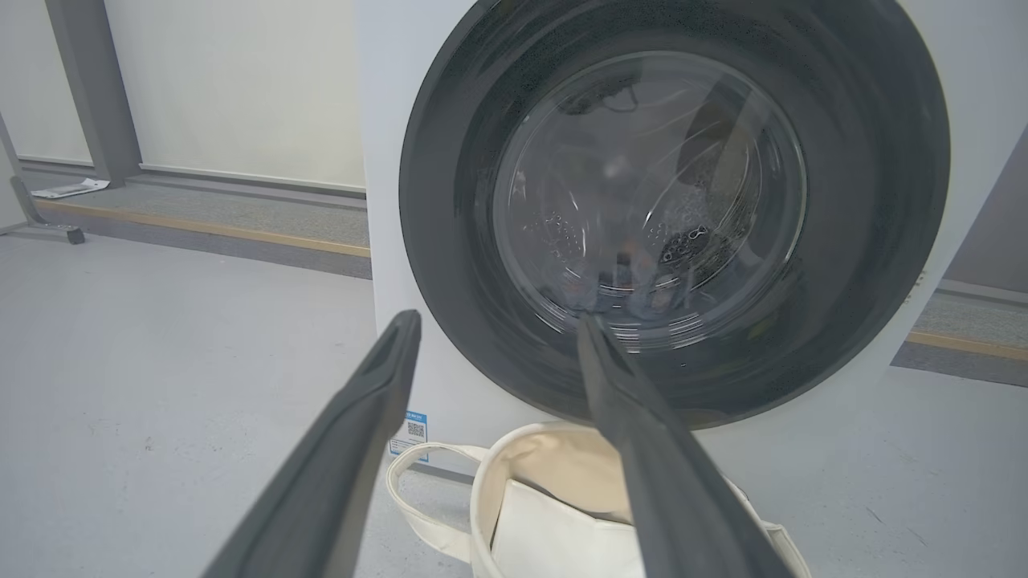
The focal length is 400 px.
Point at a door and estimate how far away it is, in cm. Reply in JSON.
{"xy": [868, 201], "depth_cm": 33.1}
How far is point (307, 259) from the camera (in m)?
1.328
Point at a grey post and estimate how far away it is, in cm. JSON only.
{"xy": [93, 87], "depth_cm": 145.0}
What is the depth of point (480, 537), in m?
0.371
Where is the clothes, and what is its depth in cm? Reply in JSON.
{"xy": [635, 285], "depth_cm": 48.1}
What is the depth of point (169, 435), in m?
0.718
